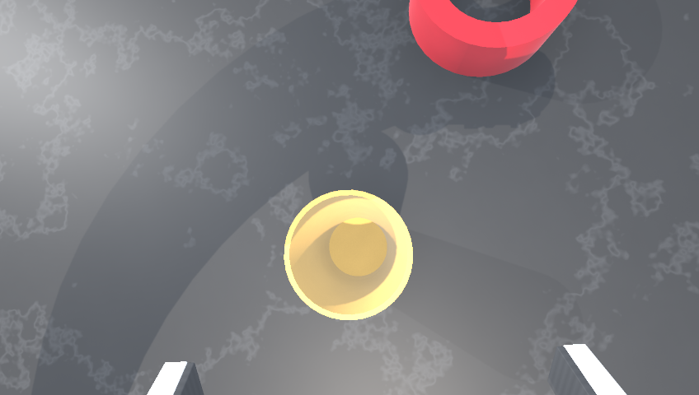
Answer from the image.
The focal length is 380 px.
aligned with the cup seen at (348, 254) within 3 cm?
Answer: No.
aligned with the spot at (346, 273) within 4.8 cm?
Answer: No.
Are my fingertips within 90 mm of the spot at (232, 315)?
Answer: No.
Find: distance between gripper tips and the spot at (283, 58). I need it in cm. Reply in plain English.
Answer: The spot at (283, 58) is located 26.6 cm from the end effector's fingertips.
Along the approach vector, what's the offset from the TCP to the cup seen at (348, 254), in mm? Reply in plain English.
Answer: To be level with the cup seen at (348, 254), the gripper must still advance 165 mm.
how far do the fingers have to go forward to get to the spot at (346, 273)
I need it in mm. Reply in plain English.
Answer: The along-axis distance from the fingertips to the spot at (346, 273) works out to 158 mm.
